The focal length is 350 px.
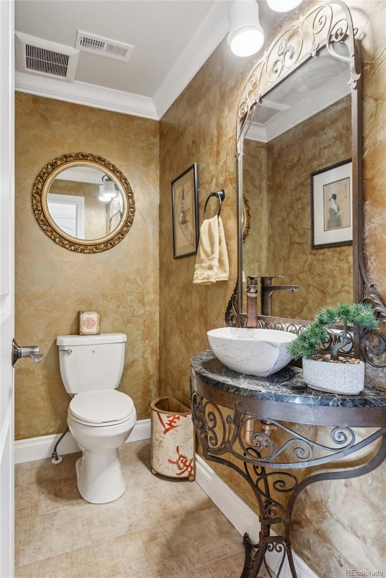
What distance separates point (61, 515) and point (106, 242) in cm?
171

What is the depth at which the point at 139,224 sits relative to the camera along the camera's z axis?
2713 millimetres

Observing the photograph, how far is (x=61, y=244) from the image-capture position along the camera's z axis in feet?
8.08

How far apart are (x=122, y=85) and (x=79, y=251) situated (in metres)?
1.23

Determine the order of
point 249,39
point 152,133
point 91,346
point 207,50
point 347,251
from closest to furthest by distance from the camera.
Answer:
point 347,251
point 249,39
point 207,50
point 91,346
point 152,133

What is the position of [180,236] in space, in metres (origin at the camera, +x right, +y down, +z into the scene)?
(-0.09, -0.35, 2.34)

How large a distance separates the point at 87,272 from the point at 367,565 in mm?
2201

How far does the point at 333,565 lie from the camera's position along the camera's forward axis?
1154 mm

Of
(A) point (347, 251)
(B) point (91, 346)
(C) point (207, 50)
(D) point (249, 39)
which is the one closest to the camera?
(A) point (347, 251)

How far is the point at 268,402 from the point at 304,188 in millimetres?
782

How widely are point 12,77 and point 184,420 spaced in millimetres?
1780

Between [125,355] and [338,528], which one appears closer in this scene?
[338,528]

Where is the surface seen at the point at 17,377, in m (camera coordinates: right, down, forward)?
(-1.18, 0.59, 2.35)

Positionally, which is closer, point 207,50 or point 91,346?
point 207,50

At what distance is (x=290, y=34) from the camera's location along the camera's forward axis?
133 cm

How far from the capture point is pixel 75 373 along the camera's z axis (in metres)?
2.29

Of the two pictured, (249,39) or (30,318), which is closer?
(249,39)

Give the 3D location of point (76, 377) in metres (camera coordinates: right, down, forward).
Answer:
(-0.76, 0.58, 2.30)

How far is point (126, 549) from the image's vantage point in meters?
1.55

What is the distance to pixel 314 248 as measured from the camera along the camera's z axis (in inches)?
48.8

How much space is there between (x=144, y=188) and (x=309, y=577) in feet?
8.14

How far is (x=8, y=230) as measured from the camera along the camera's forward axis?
75cm

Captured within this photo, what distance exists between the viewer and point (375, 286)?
1.03 metres
